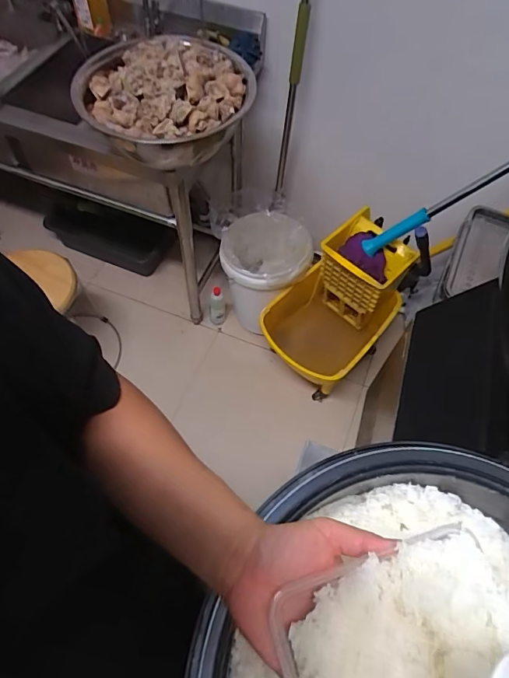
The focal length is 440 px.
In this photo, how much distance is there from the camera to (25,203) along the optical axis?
1838 millimetres

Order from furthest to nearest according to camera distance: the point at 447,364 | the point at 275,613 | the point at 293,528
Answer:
the point at 447,364, the point at 293,528, the point at 275,613

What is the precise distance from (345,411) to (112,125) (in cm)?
121.5

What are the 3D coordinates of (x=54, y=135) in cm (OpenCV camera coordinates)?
(-52.0, -53.0, 115.3)

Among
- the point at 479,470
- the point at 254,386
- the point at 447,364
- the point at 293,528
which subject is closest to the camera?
the point at 293,528

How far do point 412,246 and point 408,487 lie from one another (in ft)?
3.618

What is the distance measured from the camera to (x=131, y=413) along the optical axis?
39.4 cm

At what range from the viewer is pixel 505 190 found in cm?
129.4

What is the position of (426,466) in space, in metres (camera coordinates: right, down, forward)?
(0.179, 0.132, 0.458)

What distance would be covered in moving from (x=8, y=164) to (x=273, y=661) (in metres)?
1.565

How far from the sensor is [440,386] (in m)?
1.131

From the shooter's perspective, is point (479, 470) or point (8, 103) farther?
point (8, 103)

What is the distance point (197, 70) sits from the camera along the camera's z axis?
100.2cm

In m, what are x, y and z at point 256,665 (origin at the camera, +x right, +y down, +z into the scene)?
(0.002, 0.325, 0.439)

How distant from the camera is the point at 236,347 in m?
1.817

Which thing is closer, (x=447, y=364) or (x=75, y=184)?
(x=447, y=364)

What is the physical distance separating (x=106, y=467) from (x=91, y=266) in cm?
169.6

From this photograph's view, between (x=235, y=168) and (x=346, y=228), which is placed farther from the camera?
(x=235, y=168)

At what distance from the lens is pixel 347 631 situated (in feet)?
0.908

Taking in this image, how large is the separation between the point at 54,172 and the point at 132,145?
19.93 inches

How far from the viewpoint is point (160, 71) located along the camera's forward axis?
3.304ft

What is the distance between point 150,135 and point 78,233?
1.097 m

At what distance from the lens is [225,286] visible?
1.792 metres
